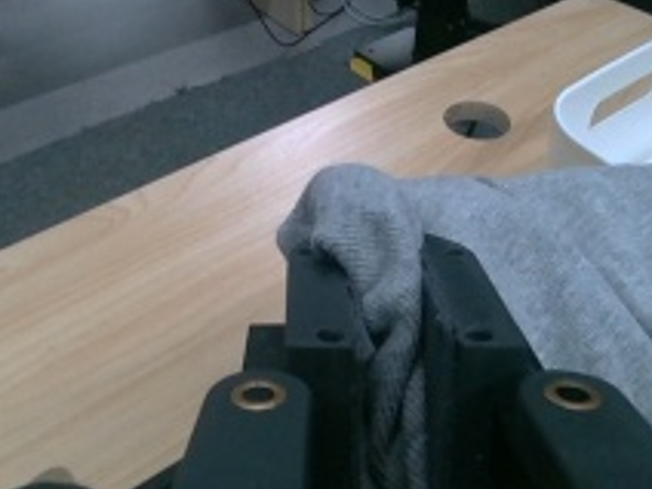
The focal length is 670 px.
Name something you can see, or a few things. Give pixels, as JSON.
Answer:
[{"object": "garment", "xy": [641, 266]}]

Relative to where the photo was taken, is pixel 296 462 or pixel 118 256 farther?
pixel 118 256

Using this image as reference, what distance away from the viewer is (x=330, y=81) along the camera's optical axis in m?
1.624

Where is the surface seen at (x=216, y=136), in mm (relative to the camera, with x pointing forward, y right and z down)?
(1468, -242, -237)

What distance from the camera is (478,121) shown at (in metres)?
0.499

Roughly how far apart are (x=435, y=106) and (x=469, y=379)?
455 mm

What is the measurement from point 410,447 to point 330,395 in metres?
0.019

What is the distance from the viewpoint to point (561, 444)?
6.3 cm

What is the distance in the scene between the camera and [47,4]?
189.6 centimetres

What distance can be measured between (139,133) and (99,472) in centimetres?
125.9

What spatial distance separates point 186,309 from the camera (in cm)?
37.0

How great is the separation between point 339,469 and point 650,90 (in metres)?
0.428

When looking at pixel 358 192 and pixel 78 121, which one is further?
pixel 78 121

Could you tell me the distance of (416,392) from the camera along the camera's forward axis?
94mm

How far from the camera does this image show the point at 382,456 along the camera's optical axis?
0.096 metres

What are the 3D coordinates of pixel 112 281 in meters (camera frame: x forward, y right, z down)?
(0.384, -0.124, 0.022)

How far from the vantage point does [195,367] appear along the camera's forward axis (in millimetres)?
343

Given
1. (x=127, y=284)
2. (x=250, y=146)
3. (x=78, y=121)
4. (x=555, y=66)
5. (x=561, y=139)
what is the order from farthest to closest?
(x=78, y=121), (x=555, y=66), (x=250, y=146), (x=127, y=284), (x=561, y=139)
